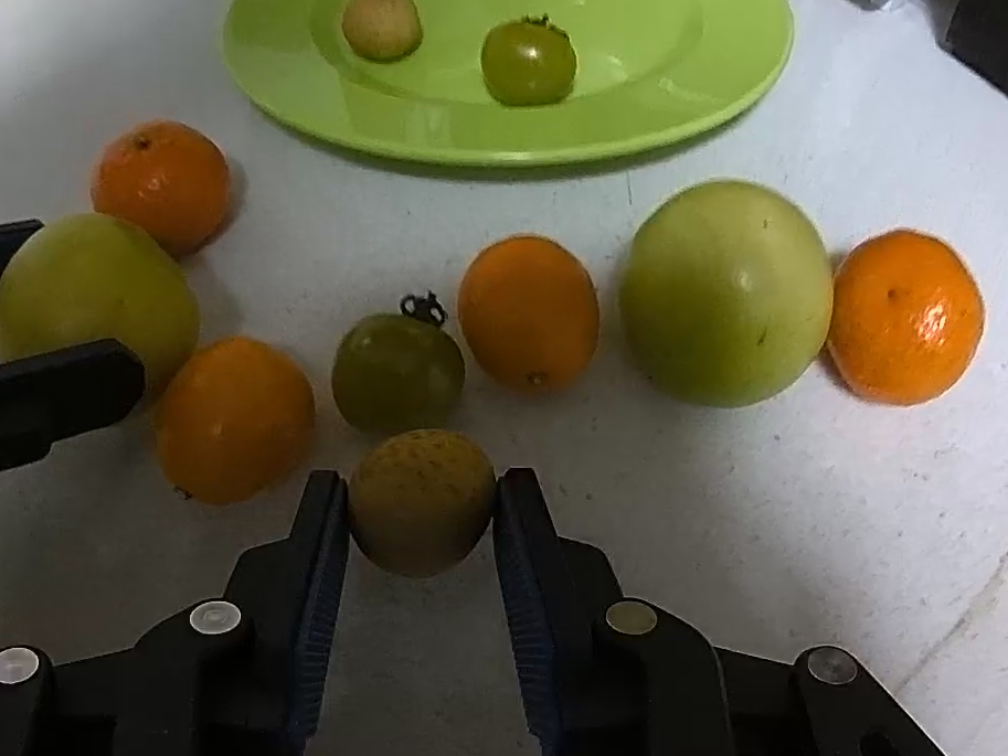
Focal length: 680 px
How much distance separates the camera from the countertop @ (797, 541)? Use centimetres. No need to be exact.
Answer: Estimated at 13 cm.
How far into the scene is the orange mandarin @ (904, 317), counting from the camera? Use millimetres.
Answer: That's 120 mm.
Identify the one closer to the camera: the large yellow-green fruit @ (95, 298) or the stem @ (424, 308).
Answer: The large yellow-green fruit is closer to the camera.
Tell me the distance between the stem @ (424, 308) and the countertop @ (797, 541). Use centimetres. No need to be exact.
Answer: Close to 10 cm.
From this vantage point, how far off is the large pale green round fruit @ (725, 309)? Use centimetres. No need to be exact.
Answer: Roughly 12 cm from the viewpoint.
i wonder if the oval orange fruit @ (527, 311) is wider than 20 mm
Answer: Yes
